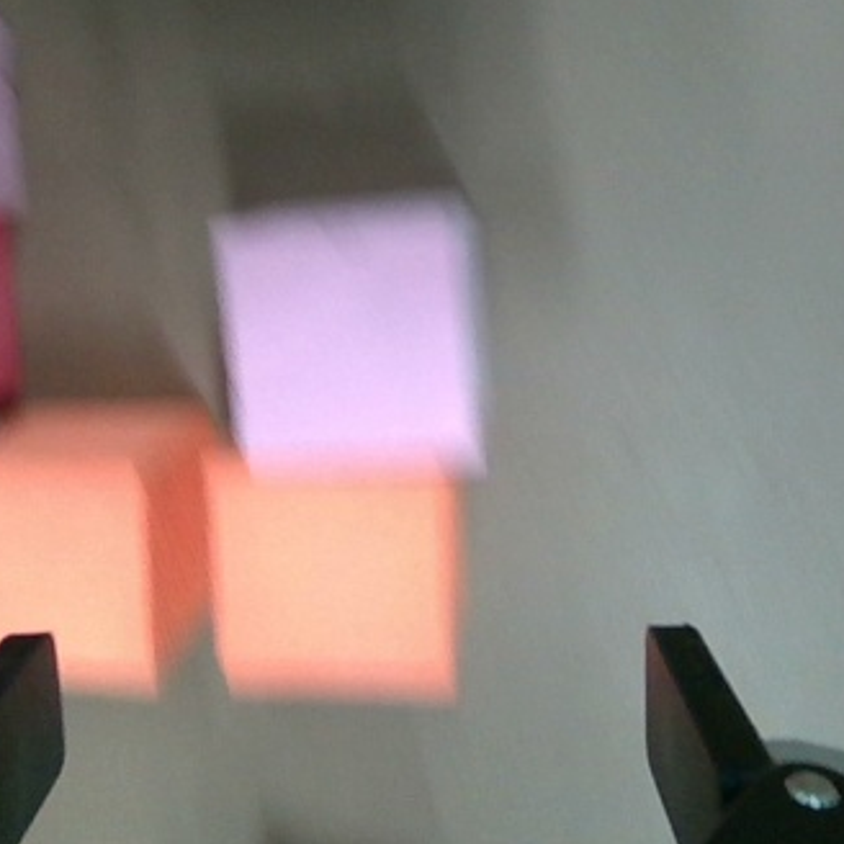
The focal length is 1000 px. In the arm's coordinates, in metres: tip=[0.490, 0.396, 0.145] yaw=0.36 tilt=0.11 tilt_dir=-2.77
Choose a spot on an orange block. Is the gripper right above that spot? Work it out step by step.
Orange block: pixel (338, 567)
Going straight down, the gripper lands at: (411, 478)
Offset right in the picture: about -0.018 m
Offset up in the picture: about -0.023 m
Picture right, in the arm's axes = (cos(yaw), sin(yaw)) = (cos(0.36), sin(0.36)) = (0.936, 0.352)
Picture up, in the arm's axes = (-sin(yaw), cos(yaw)) = (-0.352, 0.936)
Move = offset right * picture right + offset up * picture up = -0.018 * (0.936, 0.352) + (-0.023) * (-0.352, 0.936) = (-0.009, -0.028) m
New position = tip + move = (0.490, 0.396) + (-0.009, -0.028) = (0.481, 0.368) m
Distance to move = sqrt((-0.009)^2 + (-0.028)^2) = 0.029 m
Lined up (within 0.02 m)? 0.029 >= 0.02, so no
